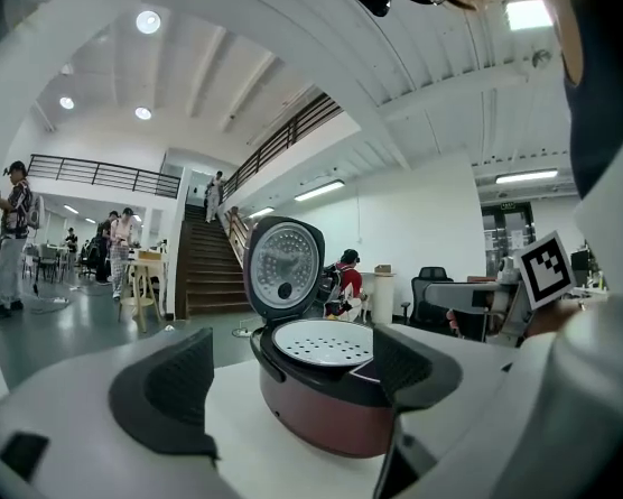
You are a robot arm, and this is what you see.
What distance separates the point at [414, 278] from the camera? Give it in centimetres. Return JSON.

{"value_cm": 201.5}

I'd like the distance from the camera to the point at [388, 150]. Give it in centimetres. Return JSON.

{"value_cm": 234.7}

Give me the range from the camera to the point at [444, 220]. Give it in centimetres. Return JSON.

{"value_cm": 213.0}

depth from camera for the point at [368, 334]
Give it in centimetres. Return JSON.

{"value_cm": 39.0}

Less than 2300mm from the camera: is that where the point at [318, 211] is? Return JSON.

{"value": false}

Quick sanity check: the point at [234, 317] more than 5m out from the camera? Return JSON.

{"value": false}

